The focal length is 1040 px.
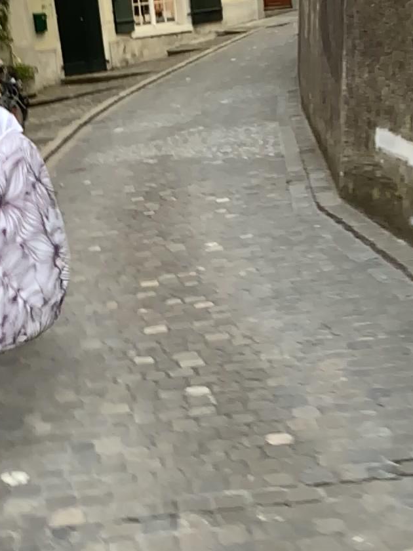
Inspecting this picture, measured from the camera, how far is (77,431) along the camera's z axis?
3600 mm

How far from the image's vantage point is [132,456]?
3.37m

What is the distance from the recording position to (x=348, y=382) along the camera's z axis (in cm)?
385

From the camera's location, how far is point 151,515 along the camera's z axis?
297cm

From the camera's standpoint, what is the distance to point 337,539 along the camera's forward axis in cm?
277

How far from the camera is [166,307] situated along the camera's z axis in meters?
4.87
